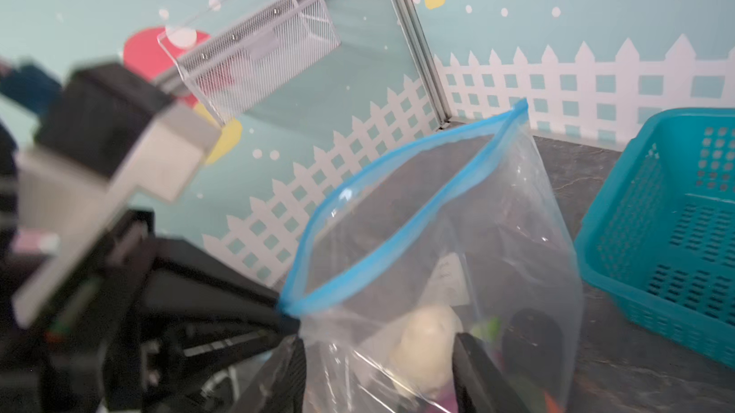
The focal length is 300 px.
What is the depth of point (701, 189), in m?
0.381
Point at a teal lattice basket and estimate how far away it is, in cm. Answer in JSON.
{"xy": [697, 241], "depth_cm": 35.3}
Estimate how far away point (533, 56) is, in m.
0.572
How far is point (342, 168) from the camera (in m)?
0.783
